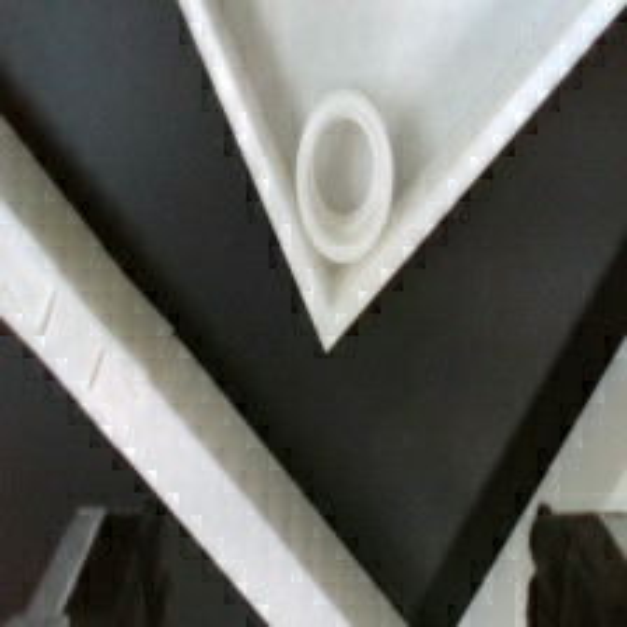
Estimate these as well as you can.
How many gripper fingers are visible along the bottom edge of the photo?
Two gripper fingers are visible.

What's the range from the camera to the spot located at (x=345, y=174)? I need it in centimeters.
I'd estimate 17.5 centimeters.

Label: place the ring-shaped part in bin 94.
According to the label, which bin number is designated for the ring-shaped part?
The label designates bin 94.

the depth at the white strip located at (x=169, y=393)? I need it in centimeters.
Looks like 17.0 centimeters.

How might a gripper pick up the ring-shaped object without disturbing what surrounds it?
It should grasp the ring gently by its rim and lift it straight up, avoiding contact with the adjacent walls.

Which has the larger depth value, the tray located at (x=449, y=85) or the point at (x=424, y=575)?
The farther one is the point at (x=424, y=575).

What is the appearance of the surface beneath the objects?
The surface is plain and dark grey, nearly black.

